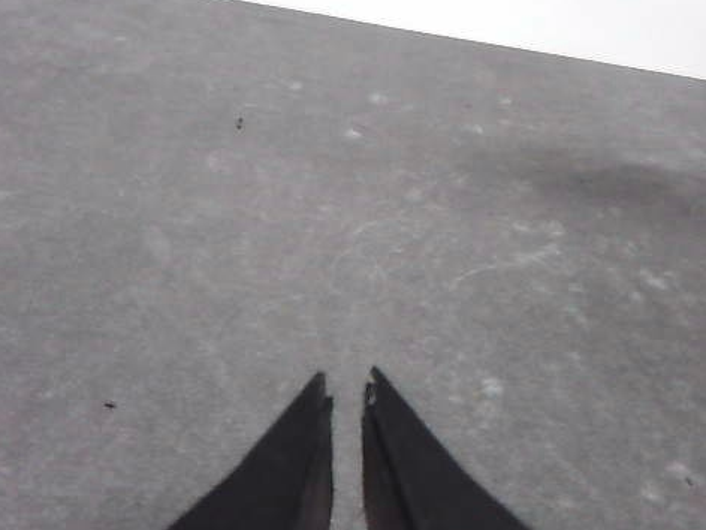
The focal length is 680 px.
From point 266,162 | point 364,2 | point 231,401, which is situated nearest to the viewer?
point 231,401

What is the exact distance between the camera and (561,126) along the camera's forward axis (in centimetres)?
54.4

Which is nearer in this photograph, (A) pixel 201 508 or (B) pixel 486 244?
(A) pixel 201 508

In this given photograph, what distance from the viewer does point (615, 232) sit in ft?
1.371

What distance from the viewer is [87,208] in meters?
0.347

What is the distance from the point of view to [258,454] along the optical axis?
96 millimetres

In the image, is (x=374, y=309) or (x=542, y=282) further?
(x=542, y=282)

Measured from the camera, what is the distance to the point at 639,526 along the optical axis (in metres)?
0.249

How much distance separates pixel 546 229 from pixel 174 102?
26.2 centimetres

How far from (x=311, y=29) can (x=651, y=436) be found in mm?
491

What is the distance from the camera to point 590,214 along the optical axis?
43.3 centimetres

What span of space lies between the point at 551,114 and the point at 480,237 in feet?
0.739

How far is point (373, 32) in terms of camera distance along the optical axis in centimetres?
66.9

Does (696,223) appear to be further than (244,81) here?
No

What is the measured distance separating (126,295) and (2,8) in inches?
15.35

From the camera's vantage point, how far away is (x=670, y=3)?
673 mm

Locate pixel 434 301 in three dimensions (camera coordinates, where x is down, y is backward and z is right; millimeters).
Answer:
(18, -333, 40)

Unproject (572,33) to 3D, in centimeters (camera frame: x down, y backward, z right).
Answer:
(-23.8, -69.3, 22.6)

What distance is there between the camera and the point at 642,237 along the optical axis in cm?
42.0

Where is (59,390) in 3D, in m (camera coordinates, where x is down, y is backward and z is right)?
(0.046, -0.253, -0.108)

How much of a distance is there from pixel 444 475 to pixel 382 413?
0.065 feet

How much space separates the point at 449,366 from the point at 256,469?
21.4 cm

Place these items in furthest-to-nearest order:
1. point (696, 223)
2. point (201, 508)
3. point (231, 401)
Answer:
point (696, 223) → point (231, 401) → point (201, 508)
